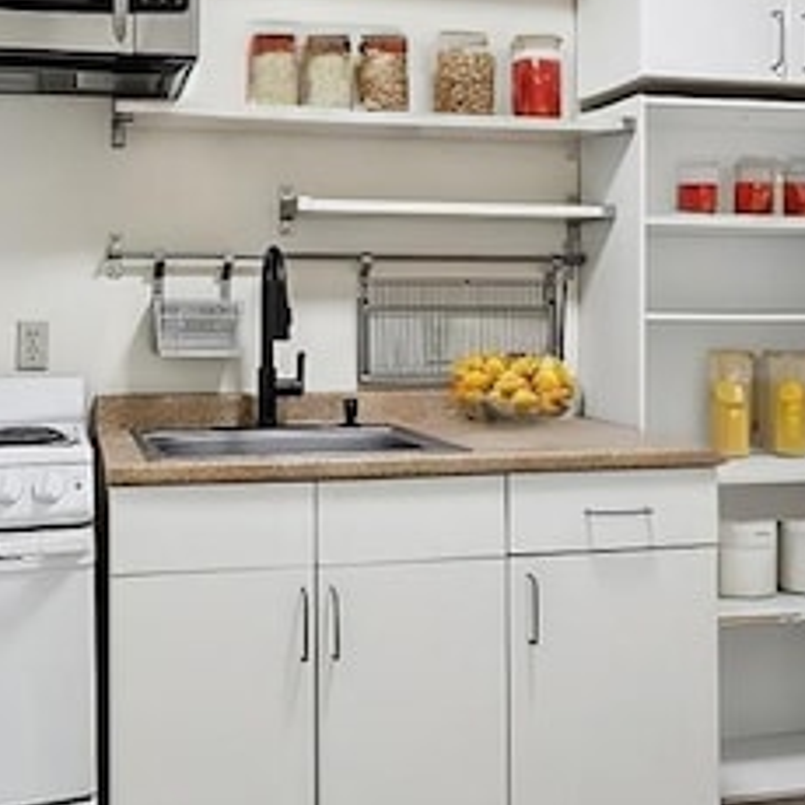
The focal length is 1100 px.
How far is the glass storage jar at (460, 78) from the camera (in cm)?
271.3
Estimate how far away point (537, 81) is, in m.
2.771
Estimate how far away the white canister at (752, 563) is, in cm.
278.1
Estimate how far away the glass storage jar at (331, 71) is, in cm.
261.7
